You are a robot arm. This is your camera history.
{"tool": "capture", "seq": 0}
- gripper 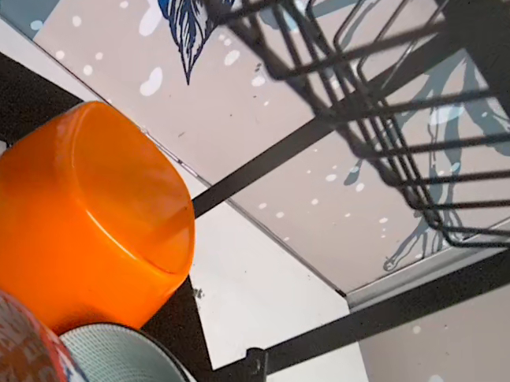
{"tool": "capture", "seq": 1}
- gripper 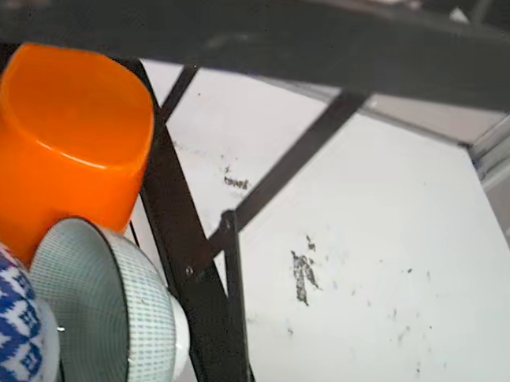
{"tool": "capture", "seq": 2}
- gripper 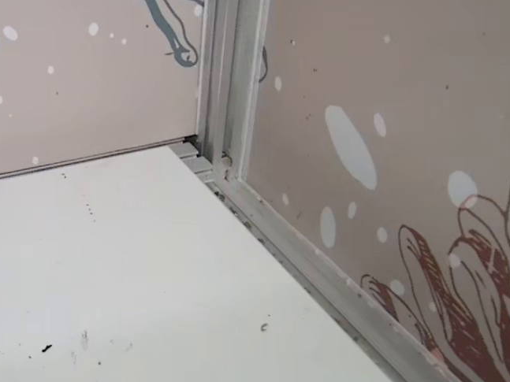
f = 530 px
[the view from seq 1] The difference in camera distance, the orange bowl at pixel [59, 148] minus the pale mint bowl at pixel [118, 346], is 4cm.
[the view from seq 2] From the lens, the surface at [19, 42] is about 42cm away.
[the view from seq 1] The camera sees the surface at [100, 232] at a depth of 23cm.
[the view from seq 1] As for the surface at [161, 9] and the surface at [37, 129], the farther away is the surface at [37, 129].
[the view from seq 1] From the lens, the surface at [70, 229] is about 25cm away.
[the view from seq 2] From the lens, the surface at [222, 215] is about 40cm away.
